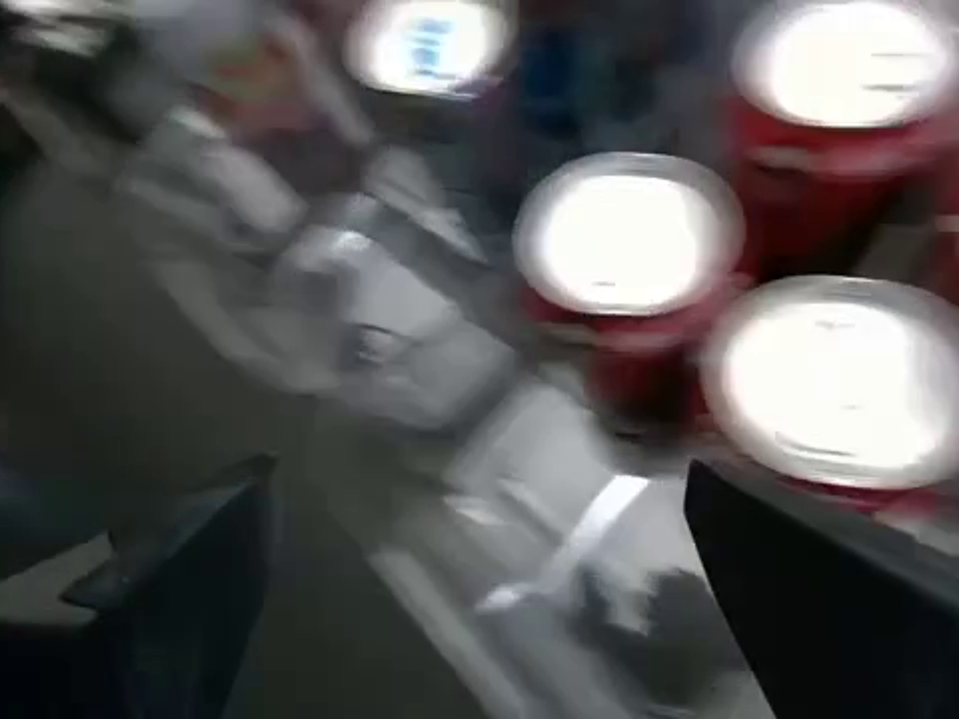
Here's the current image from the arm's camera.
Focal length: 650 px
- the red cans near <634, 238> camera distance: 18.4 cm
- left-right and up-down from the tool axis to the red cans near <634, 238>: right: 5.0 cm; up: 2.5 cm
